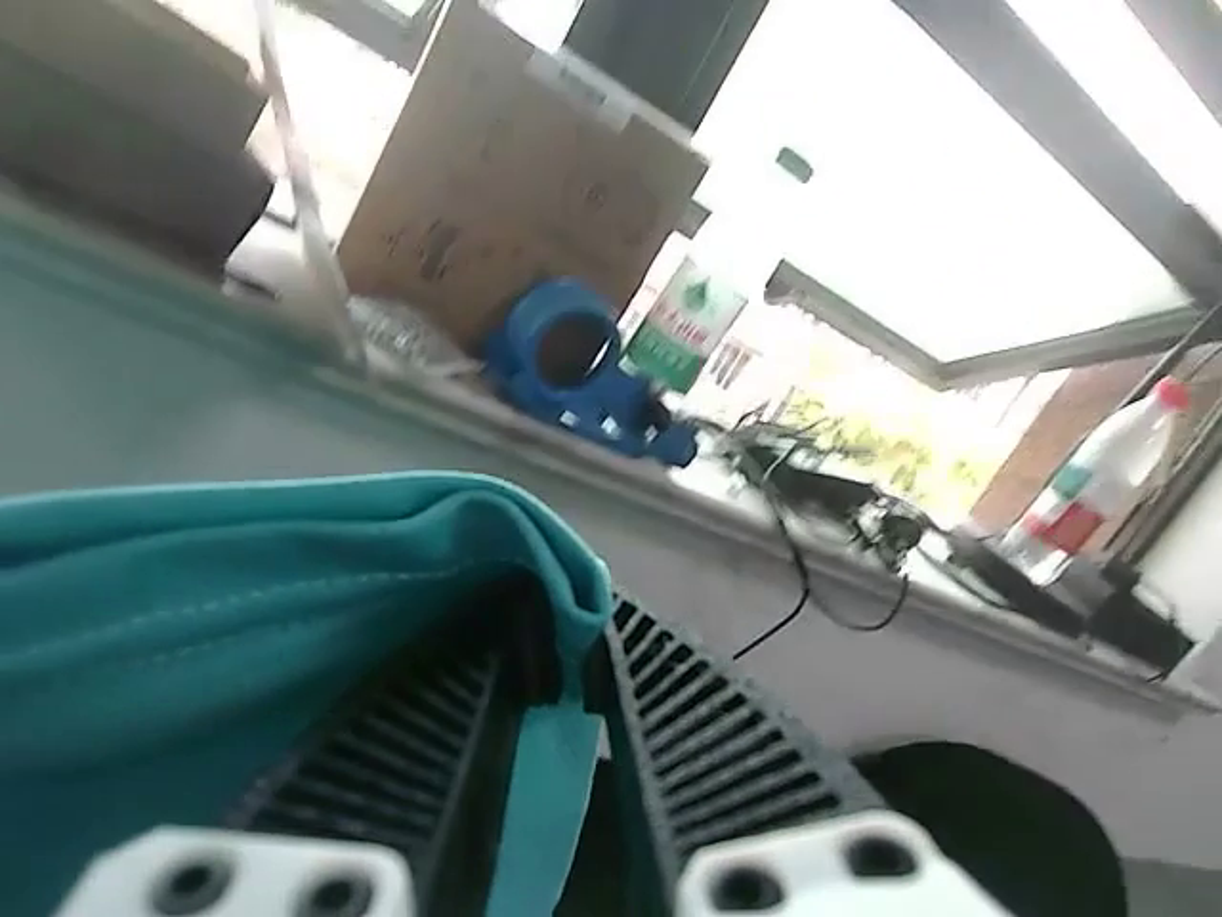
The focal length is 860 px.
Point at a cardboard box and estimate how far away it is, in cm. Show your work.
Location: (506, 180)
Edges: (449, 329), (589, 67)
Size in pixels = sqrt((589 - 449)^2 + (329 - 67)^2) = 297 px
Real size ≈ 24.1 cm
Depth = focal length * real size / size in pixels = 860 * 24.1 / 297 = 69.8 cm
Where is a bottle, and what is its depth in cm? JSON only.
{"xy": [1116, 480], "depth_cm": 117.0}
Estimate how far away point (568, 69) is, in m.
0.690
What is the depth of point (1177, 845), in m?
1.299
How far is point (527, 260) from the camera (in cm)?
74.0
